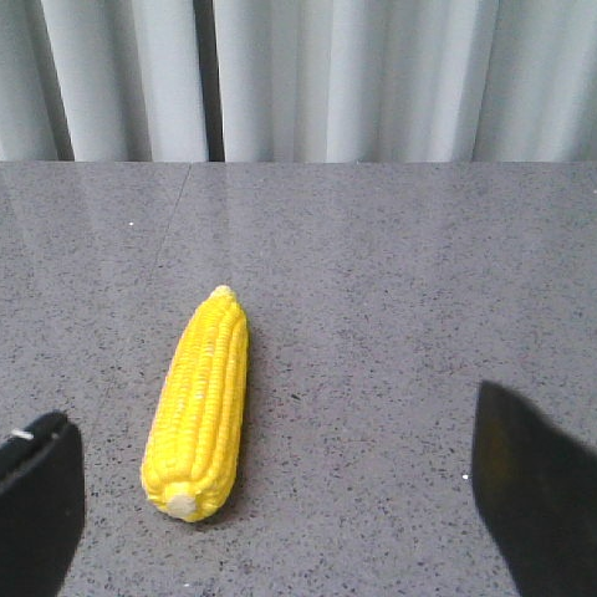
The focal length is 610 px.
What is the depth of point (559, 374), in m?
0.41
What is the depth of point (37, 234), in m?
0.57
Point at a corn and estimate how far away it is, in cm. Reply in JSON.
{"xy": [189, 465], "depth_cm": 29.8}
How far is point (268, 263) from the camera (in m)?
0.53
